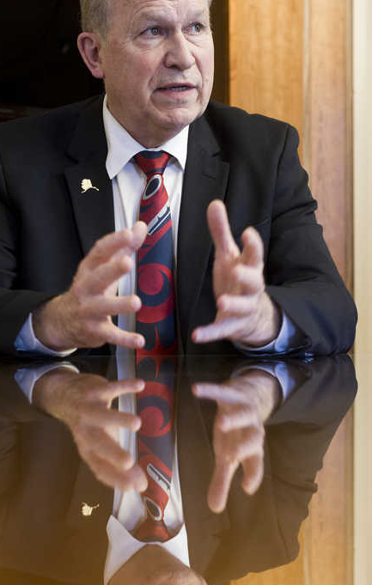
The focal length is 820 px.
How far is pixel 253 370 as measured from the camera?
31.6 inches

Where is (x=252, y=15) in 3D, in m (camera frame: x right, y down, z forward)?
(0.26, -1.11, 3.38)

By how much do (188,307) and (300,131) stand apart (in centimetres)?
225

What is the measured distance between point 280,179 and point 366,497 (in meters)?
1.35

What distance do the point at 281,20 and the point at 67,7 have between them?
4.81 ft

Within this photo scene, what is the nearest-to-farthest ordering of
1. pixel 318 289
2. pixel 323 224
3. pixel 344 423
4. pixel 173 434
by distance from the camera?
1. pixel 173 434
2. pixel 344 423
3. pixel 318 289
4. pixel 323 224

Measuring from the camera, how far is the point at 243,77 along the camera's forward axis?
11.1 feet

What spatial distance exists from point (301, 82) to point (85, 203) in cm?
224

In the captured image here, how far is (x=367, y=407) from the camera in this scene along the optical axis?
0.51 m

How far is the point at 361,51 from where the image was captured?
3.54 metres

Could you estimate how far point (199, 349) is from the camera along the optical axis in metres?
1.36

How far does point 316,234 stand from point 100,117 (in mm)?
481

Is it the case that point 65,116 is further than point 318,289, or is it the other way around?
point 65,116

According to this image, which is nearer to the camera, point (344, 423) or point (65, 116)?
point (344, 423)

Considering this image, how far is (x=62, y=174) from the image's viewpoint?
1522 mm

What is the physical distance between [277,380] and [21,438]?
359 millimetres

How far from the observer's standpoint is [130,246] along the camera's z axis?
0.83 m

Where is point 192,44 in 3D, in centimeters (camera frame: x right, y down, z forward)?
(1, -48, 162)

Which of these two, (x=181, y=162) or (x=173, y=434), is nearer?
(x=173, y=434)

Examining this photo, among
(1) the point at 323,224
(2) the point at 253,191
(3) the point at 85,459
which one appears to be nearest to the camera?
(3) the point at 85,459

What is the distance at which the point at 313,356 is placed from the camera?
1172mm

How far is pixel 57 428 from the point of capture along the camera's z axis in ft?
1.25

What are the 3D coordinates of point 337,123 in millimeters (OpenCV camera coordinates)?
(635, -710, 3535)
